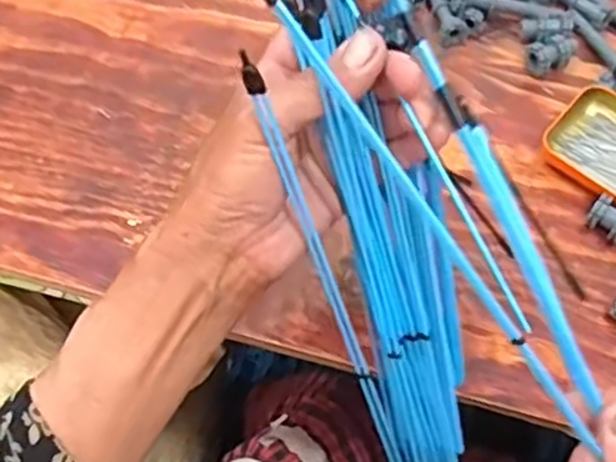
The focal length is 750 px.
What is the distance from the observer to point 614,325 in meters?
0.46

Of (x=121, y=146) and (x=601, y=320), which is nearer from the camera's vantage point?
(x=601, y=320)

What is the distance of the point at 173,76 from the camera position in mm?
570

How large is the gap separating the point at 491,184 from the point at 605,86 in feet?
0.80

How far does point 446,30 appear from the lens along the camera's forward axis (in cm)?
57.7

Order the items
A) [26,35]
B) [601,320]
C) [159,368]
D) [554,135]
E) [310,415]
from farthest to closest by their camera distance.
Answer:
[310,415] → [26,35] → [554,135] → [601,320] → [159,368]

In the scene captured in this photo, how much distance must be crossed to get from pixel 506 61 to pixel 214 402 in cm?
65.1

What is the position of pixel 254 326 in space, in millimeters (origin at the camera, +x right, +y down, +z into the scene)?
(-33, 60, 468)

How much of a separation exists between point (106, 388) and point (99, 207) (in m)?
0.20

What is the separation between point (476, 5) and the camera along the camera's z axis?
1.899 feet

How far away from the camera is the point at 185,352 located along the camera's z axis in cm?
34.9

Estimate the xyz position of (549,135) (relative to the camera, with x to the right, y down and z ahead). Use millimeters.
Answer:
(170, -67, 518)

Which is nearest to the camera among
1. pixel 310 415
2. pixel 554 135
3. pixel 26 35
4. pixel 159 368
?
pixel 159 368

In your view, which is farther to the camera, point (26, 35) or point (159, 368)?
point (26, 35)

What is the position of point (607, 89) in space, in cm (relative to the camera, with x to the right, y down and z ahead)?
(21.7, -10.3, 52.9)

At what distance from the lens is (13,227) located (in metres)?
0.51

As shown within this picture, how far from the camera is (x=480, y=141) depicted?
340 millimetres

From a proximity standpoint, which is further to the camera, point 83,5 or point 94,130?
point 83,5

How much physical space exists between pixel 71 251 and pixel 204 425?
22.73 inches

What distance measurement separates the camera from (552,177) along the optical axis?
0.52 m

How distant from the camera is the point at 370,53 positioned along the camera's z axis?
0.32m

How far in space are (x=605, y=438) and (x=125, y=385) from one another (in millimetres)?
217

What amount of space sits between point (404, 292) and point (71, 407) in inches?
6.57
